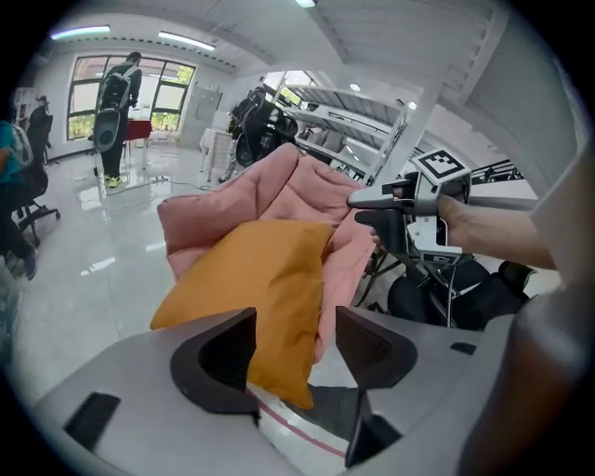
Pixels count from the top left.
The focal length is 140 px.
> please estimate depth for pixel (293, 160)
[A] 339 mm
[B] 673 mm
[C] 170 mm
[B]
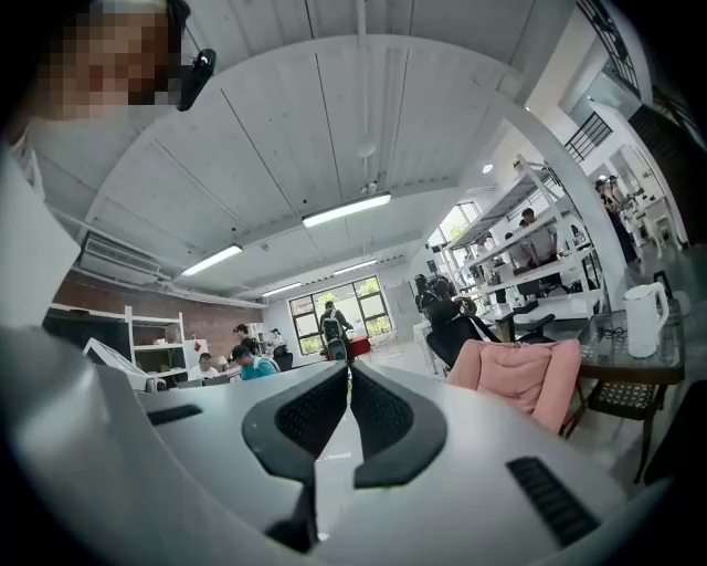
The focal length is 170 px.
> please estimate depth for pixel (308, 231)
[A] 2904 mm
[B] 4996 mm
[A]
